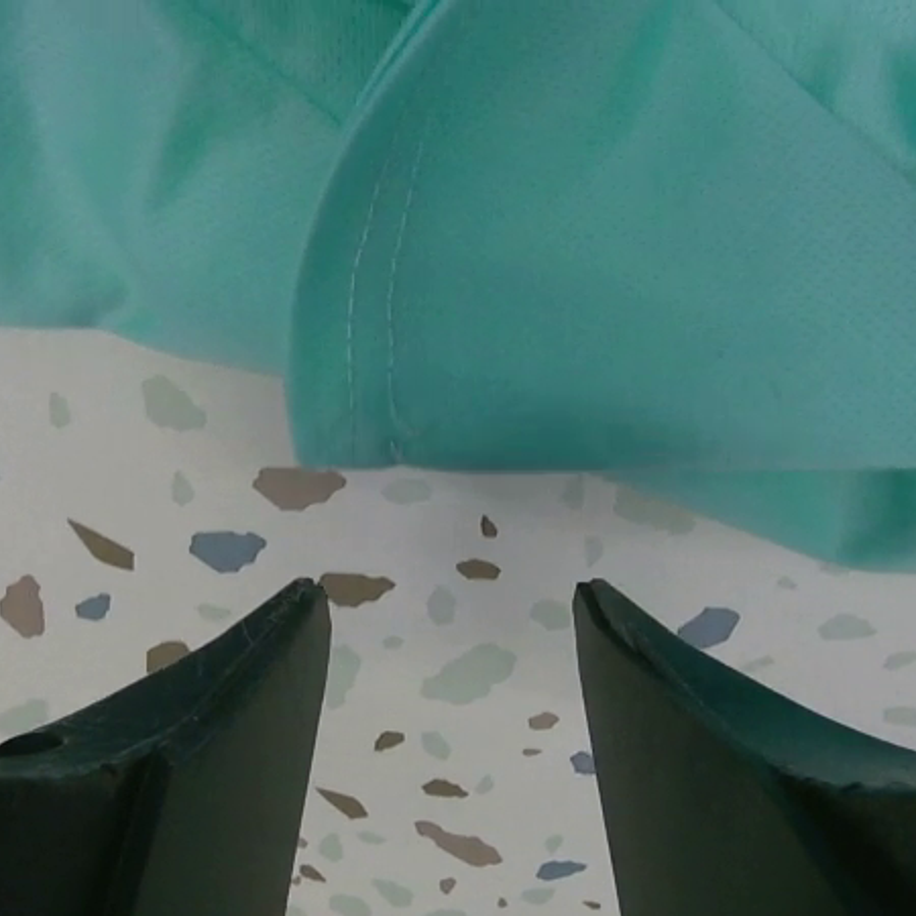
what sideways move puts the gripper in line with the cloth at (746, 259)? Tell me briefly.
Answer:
43 millimeters to the right or so.
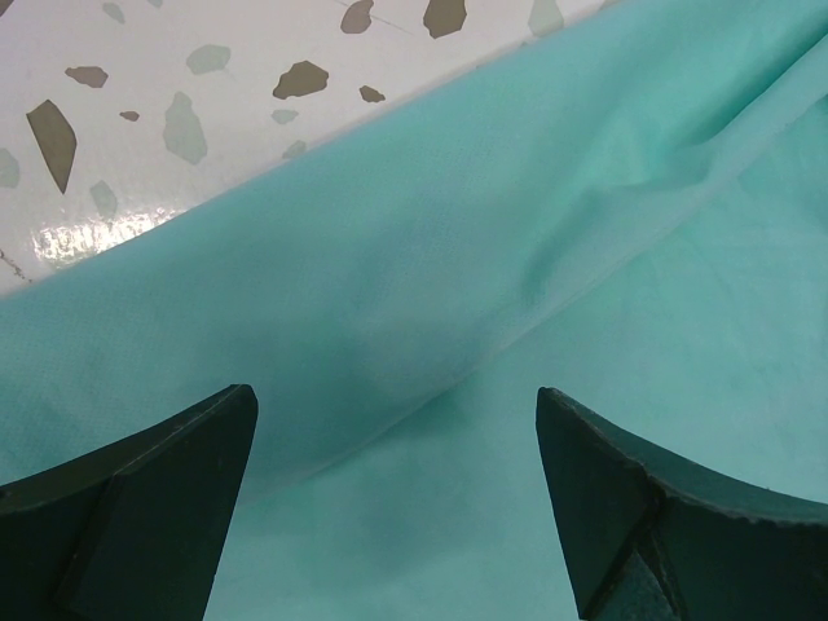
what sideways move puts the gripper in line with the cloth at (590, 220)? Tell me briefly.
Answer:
73 millimeters to the right or so.
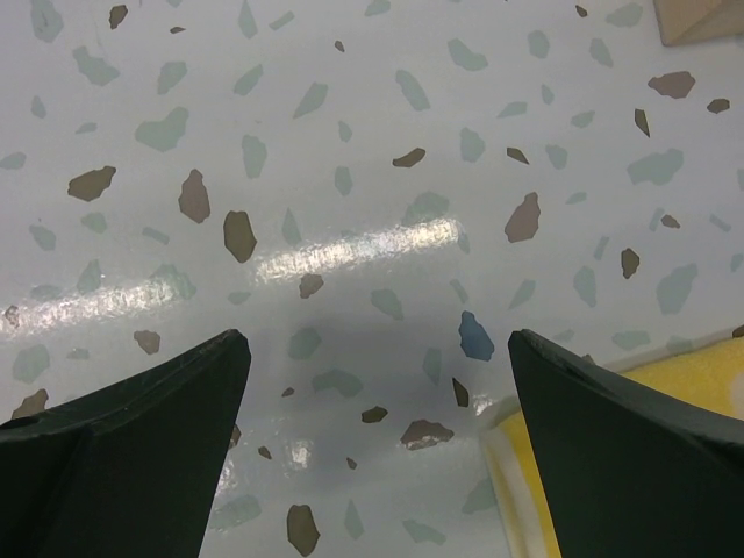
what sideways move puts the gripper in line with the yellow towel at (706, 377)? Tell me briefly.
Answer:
130 millimeters to the right or so.
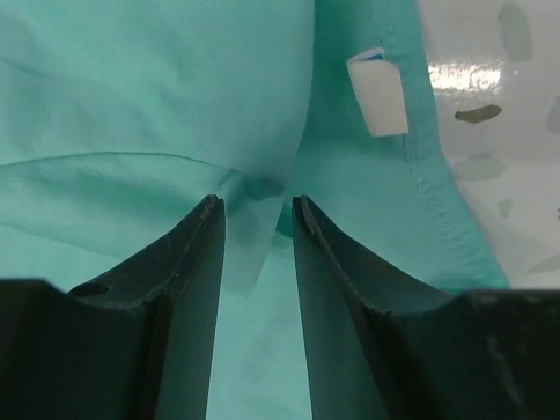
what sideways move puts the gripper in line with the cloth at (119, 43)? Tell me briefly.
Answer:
50 millimeters to the left or so.
